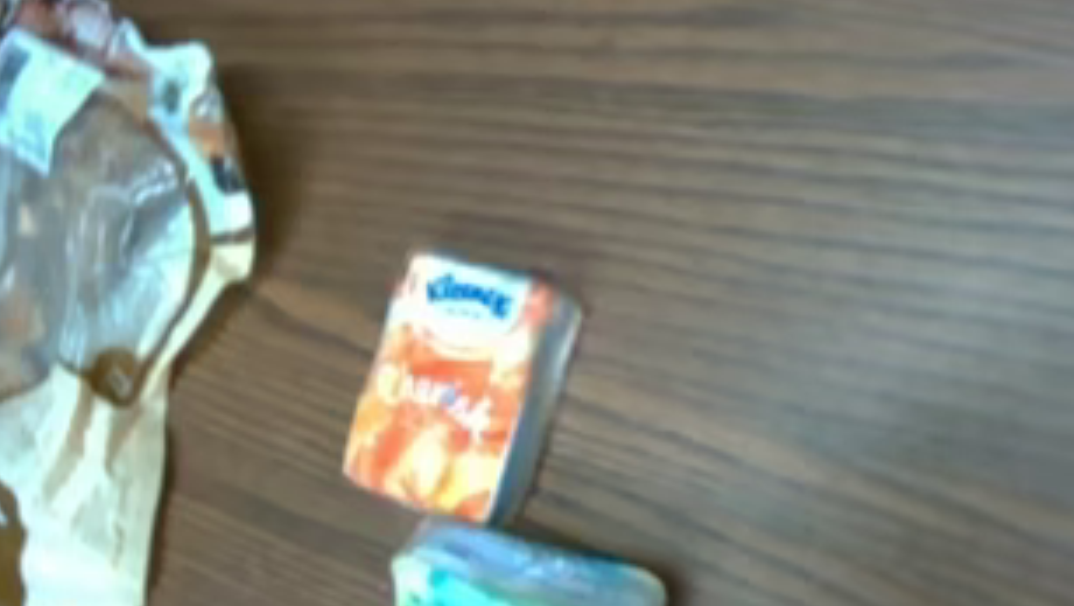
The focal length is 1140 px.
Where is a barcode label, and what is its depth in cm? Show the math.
Position in the image: (40, 78)
Edge pixels: (1, 143), (57, 50)
Apparent size = sqrt((57 - 1)^2 + (143 - 50)^2) = 109 px
Physical size ≈ 3.8 cm
Depth = focal length * physical size / apparent size = 1140 * 3.8 / 109 = 39.7 cm
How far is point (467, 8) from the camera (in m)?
0.368
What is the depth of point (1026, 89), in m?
0.315
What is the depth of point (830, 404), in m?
0.329
